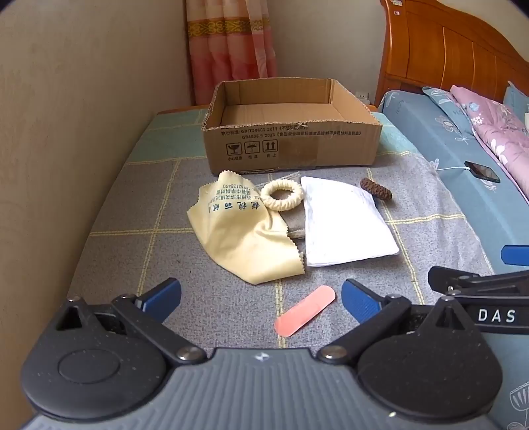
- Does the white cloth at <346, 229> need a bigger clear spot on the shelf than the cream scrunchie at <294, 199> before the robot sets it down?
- Yes.
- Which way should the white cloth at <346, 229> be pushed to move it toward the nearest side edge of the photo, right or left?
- Right.
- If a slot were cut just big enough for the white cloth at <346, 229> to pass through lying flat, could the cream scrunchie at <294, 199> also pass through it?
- Yes.
